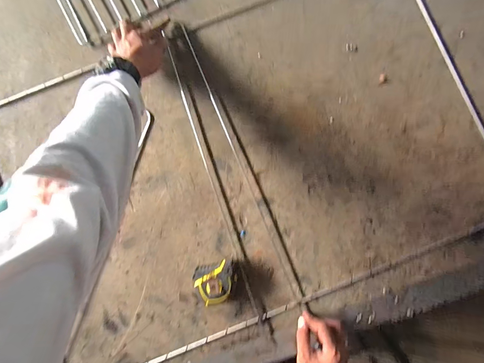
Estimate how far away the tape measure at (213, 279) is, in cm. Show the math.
Endpoints: (213, 264), (213, 305)
True size ≈ 7.2 cm
Size in the image = 305 - 264 = 41 px
Focal length ≈ 290 px
Depth = focal length · true size / size in the image = 290 · 7.2 / 41 = 50.9 cm
